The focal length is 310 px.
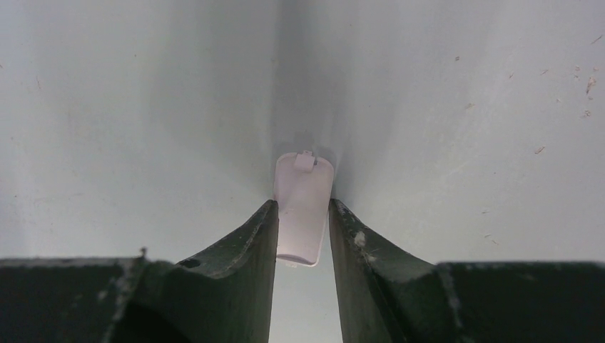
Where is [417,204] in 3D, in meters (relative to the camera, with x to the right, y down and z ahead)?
(0.051, 0.015, 0.141)

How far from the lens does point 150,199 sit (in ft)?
0.52

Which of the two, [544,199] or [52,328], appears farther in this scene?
[544,199]

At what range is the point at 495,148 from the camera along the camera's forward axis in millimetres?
127

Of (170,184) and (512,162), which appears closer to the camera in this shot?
(512,162)

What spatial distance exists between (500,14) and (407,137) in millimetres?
54

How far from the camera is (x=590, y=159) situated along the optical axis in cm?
12.3

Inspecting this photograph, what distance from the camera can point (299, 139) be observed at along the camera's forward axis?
13.7cm

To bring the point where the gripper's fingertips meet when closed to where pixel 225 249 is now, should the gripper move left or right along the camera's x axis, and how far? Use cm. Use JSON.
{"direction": "left", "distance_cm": 2.2}

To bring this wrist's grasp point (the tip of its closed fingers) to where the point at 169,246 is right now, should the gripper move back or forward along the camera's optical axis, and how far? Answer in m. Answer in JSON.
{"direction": "forward", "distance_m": 0.020}

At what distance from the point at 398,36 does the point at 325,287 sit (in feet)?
0.41

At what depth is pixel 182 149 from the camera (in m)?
0.15

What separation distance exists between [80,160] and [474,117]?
0.19 m

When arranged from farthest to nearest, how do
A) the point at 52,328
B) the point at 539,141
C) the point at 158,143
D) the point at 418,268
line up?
the point at 158,143 > the point at 539,141 > the point at 418,268 > the point at 52,328

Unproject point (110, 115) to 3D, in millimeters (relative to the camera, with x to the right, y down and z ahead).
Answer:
(-93, -27, 146)

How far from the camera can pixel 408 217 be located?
143mm

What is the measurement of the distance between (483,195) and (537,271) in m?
0.11

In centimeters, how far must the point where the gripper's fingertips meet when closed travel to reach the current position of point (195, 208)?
5.6

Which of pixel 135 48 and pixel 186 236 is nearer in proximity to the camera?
pixel 135 48

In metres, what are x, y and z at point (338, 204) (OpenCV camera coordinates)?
(0.015, 0.014, 0.135)

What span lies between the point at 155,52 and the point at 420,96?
11.4 centimetres

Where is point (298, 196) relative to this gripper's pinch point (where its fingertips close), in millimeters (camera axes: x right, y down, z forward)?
(-3, -6, -5)

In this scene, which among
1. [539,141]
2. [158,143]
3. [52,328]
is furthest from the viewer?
[158,143]

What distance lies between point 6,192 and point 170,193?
0.10 m

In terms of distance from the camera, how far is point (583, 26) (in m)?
0.11

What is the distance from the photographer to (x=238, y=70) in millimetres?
130

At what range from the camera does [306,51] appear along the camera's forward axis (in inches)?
4.86
